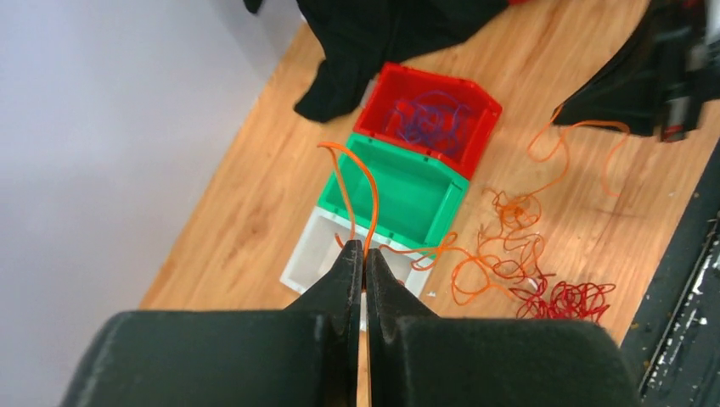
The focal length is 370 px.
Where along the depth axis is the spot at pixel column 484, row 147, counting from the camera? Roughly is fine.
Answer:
About 550 mm from the camera.
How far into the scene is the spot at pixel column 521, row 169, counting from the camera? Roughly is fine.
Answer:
525 mm.
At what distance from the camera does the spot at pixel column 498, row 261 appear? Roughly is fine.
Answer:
Looks like 504 mm.
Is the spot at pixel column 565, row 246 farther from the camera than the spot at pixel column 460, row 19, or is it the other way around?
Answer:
I'd go with the spot at pixel column 460, row 19.
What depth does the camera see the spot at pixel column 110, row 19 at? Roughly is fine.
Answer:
Roughly 476 mm from the viewpoint.
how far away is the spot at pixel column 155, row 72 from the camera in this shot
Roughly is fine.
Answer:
It's roughly 550 mm from the lens.
